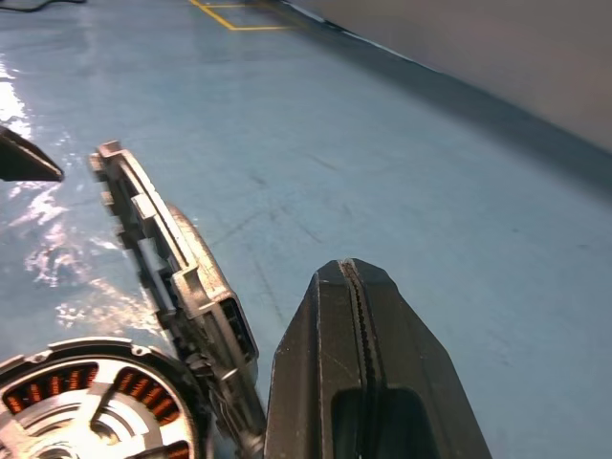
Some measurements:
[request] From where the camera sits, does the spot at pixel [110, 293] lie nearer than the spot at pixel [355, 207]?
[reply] Yes.
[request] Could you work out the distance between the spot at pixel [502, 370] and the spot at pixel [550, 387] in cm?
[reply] 2.4 centimeters.
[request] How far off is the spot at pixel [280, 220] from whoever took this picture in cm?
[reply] 27.2 centimeters.
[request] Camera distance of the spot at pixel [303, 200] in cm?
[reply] 29.6 centimeters.
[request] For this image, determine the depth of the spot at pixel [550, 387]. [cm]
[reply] 19.5 centimeters.
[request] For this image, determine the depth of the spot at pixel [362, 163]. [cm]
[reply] 35.2 centimeters.
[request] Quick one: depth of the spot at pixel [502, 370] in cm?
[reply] 19.9 centimeters.
